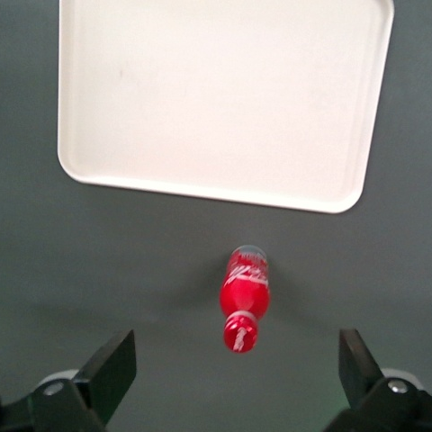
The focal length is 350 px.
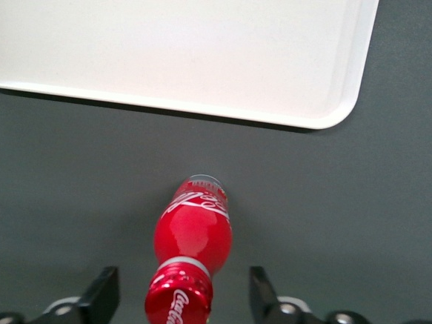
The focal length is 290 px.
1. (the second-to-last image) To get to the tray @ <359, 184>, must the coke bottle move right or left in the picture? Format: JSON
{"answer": "right"}
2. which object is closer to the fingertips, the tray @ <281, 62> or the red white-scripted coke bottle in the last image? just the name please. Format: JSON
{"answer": "red white-scripted coke bottle"}
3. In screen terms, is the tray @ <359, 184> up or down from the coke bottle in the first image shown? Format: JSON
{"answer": "up"}
